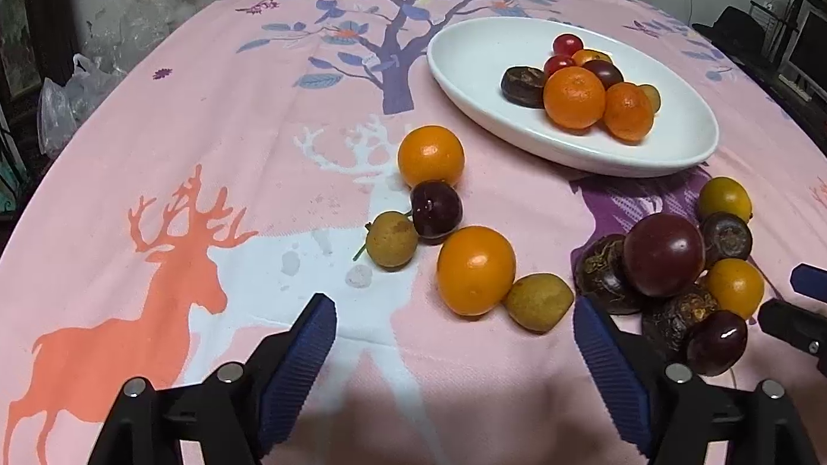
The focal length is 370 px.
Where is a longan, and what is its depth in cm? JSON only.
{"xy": [539, 300], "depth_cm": 14.3}
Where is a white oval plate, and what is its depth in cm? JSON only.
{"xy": [476, 69], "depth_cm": 30.8}
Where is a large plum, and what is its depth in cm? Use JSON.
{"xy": [664, 253], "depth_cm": 13.3}
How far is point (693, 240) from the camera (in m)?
0.131
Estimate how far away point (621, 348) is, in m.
0.082
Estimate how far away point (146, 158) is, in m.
0.203
